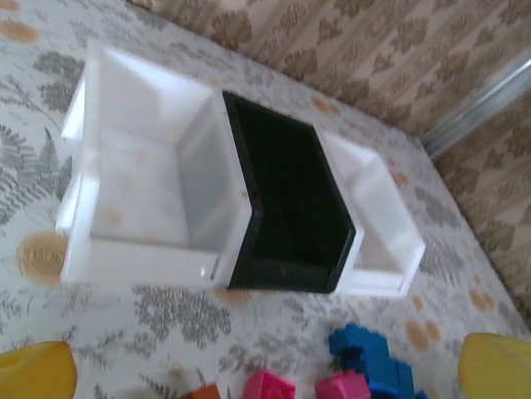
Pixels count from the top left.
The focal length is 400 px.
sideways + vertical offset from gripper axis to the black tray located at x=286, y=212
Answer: right 0.028m, down 0.124m
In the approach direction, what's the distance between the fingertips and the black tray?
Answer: 0.335m
